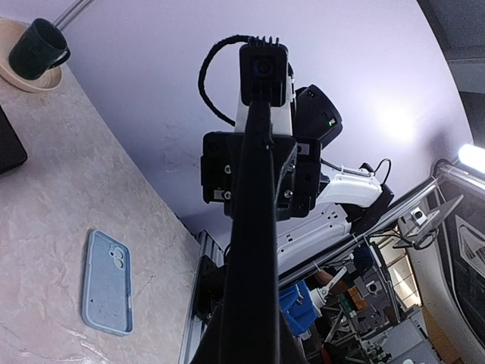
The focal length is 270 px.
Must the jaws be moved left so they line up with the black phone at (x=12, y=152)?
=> yes
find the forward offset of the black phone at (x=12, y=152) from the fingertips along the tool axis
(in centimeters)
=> 19.0 cm
